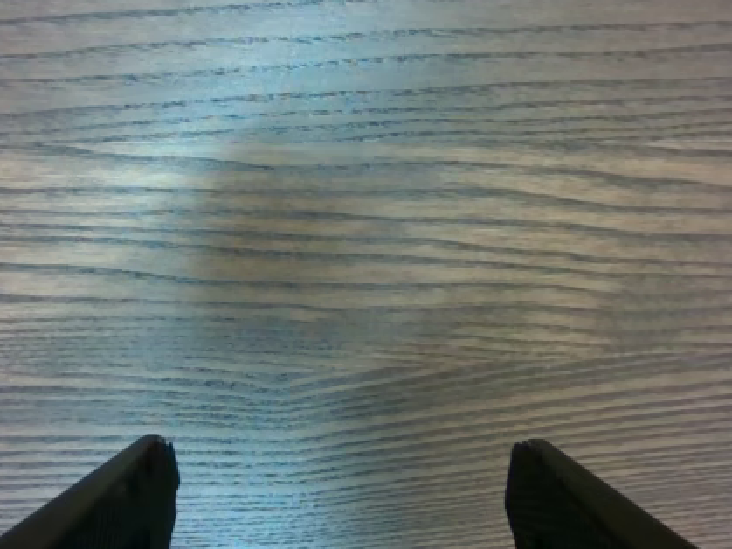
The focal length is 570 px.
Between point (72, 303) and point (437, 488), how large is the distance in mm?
135

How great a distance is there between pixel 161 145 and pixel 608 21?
0.471 ft

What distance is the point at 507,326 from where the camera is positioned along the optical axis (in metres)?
0.192

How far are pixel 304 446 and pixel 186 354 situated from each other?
0.163 ft

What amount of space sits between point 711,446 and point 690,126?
115 mm

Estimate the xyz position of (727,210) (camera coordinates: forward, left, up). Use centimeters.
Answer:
(19.6, -12.3, 2.2)

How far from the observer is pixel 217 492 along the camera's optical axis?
0.613ft

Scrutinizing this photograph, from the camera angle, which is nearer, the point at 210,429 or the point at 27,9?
the point at 27,9

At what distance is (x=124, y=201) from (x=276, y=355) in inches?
2.62

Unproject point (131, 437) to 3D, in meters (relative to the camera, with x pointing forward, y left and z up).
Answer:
(0.179, 0.075, -0.052)

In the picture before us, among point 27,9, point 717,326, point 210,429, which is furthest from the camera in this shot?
point 717,326

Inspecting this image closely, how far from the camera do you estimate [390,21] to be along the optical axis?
0.168 meters

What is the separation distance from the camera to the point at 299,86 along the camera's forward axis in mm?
168

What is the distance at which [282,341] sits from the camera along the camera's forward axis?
181 millimetres

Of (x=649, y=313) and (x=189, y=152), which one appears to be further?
(x=649, y=313)

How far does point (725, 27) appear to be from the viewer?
184 mm

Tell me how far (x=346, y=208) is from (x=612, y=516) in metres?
0.124

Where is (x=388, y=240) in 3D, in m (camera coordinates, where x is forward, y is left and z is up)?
(0.180, -0.007, 0.011)

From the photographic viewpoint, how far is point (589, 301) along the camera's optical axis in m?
0.194

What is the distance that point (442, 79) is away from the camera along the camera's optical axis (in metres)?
0.174

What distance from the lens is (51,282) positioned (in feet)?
0.548

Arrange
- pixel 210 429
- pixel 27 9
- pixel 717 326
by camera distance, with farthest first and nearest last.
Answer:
1. pixel 717 326
2. pixel 210 429
3. pixel 27 9
